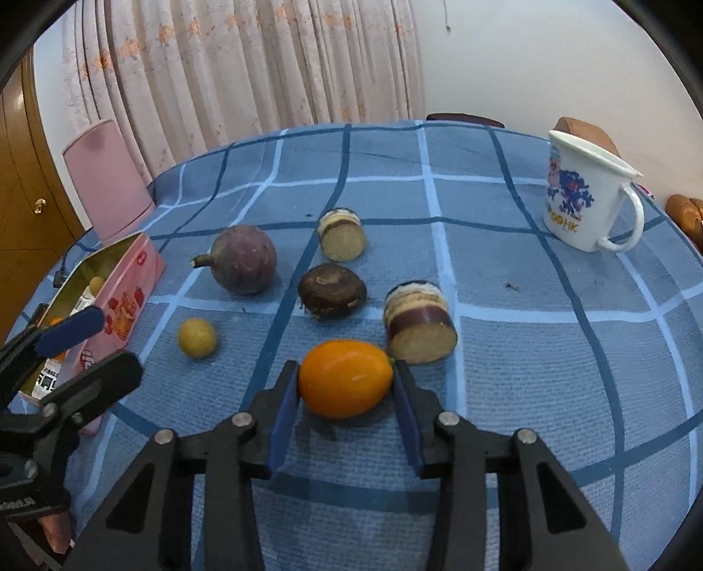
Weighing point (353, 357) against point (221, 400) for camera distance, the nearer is point (353, 357).
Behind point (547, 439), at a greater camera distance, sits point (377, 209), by 6.2 inches.
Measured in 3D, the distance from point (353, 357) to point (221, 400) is 3.3 inches.
